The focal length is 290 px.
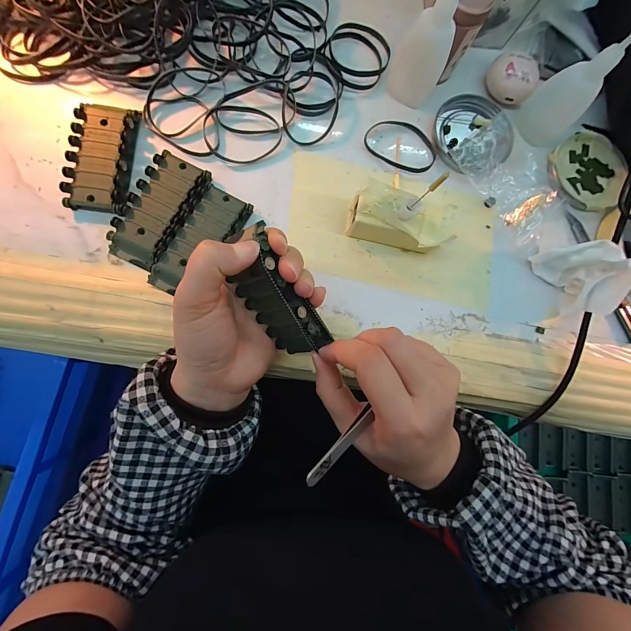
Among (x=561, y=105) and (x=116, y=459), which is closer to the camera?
(x=116, y=459)

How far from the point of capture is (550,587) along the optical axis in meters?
0.229

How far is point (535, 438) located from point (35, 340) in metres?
0.681

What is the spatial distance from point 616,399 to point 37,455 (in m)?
0.576

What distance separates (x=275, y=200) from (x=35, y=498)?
0.406 m

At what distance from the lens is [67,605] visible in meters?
0.191

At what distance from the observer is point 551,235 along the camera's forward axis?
28.7 centimetres

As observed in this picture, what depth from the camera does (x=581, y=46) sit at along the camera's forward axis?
30.2 cm

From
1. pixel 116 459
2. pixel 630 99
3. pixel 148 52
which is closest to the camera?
pixel 116 459

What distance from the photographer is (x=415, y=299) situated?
0.266m

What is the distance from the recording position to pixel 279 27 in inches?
10.96

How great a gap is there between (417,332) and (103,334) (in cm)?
25.9

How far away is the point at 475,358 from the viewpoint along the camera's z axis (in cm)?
26.5

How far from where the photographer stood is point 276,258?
0.180m

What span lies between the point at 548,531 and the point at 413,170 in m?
0.321

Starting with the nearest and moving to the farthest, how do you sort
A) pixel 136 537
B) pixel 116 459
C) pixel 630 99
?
pixel 116 459 → pixel 136 537 → pixel 630 99

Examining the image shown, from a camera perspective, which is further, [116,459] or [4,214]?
[4,214]

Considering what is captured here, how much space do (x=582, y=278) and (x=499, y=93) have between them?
0.647 ft

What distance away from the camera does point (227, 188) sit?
25.9 cm

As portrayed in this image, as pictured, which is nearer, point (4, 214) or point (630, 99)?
point (4, 214)

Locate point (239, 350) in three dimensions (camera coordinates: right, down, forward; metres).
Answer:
(-0.052, 0.024, 0.198)

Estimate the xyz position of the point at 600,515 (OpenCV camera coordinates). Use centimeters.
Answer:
(48.2, 33.8, 49.4)

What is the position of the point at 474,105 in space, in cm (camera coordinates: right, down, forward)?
(15.8, -21.0, 29.1)
